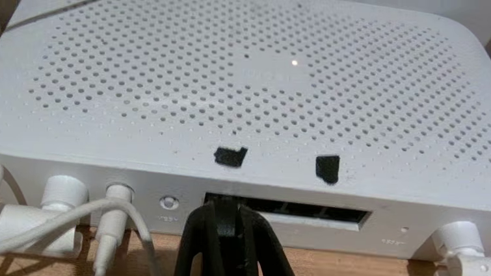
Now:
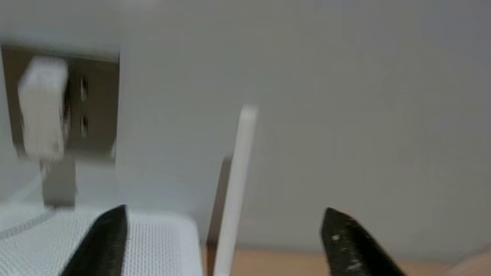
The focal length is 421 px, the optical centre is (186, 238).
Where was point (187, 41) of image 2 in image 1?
out of view
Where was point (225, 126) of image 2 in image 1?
out of view
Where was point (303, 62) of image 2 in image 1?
out of view
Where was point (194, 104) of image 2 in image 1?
out of view
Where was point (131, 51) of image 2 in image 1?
out of view
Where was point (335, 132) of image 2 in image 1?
out of view
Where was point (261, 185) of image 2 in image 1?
out of view
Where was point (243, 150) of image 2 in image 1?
out of view
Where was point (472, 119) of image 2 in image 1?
out of view
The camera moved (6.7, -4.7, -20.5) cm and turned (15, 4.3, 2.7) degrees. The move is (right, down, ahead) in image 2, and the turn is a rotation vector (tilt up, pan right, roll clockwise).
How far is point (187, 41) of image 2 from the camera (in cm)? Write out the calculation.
In image 1: out of view, so can't triangulate
Depth by eye ≈ 31.9 cm
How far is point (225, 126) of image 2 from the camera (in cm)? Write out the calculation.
In image 1: out of view, so can't triangulate
Depth by eye ≈ 37.1 cm
